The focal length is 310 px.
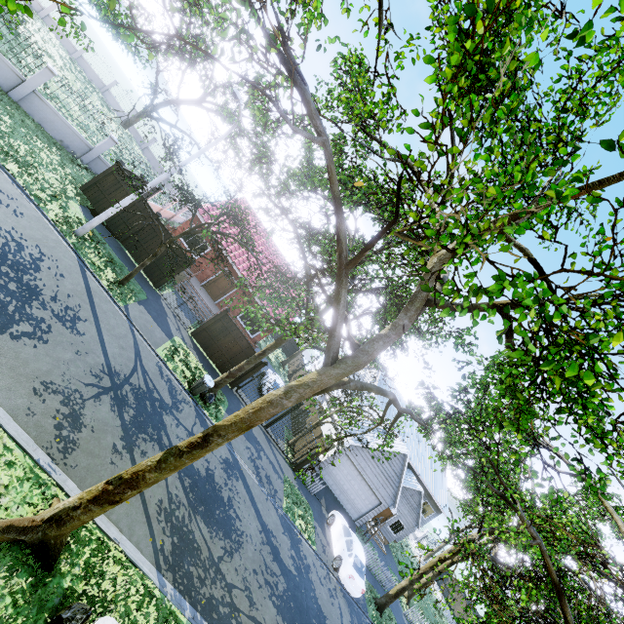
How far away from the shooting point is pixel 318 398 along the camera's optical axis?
3069 centimetres

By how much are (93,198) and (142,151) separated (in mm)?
26368

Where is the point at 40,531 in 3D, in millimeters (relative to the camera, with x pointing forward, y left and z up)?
(5539, 4821, -3903)

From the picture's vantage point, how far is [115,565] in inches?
264

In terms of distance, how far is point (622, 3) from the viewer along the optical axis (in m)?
2.03

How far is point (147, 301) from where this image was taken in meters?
15.4

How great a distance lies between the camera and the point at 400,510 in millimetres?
28906

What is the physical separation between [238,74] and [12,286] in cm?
871

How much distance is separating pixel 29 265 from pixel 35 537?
803 centimetres

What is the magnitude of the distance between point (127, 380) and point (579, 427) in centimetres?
1240

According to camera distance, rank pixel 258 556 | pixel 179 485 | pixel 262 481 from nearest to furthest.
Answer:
pixel 179 485, pixel 258 556, pixel 262 481

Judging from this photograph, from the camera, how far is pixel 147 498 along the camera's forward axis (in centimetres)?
859

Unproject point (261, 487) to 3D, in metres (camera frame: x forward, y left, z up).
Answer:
(14.95, 2.41, -8.38)

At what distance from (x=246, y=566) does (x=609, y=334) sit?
12.1m

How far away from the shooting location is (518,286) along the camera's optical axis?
3176 millimetres

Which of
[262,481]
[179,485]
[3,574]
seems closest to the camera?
[3,574]

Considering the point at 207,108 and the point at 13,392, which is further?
the point at 207,108

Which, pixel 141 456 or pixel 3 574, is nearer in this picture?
pixel 3 574

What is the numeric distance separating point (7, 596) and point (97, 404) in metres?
4.64

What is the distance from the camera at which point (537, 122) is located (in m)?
6.71

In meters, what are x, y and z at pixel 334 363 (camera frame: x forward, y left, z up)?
(6.26, -0.46, -1.03)

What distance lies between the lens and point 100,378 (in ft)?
31.7

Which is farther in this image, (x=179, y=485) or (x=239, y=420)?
(x=179, y=485)
